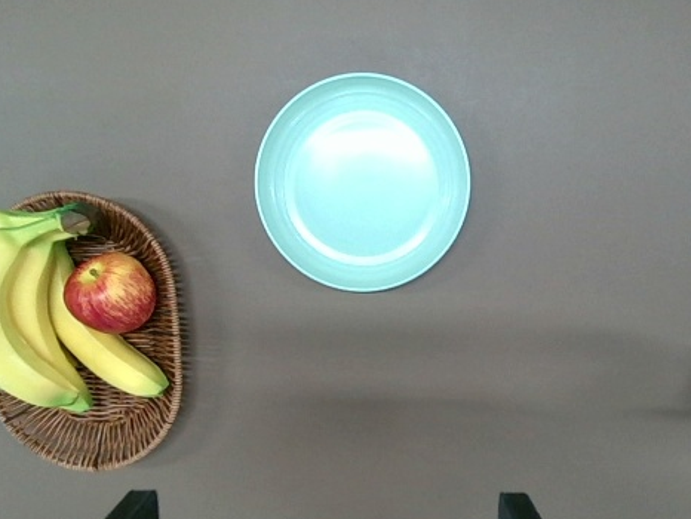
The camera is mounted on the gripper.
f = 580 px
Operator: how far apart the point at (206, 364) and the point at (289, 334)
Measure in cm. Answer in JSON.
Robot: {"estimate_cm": 9.2}
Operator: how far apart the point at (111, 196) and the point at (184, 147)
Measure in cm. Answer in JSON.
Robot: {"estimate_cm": 8.9}
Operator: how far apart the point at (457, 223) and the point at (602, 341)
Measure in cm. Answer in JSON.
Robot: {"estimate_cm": 18.6}
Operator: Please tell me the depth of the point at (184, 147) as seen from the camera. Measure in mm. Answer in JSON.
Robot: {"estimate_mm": 567}
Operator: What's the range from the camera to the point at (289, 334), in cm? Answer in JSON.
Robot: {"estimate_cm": 57.4}
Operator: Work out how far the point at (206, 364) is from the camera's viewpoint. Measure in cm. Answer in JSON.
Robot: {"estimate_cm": 58.6}
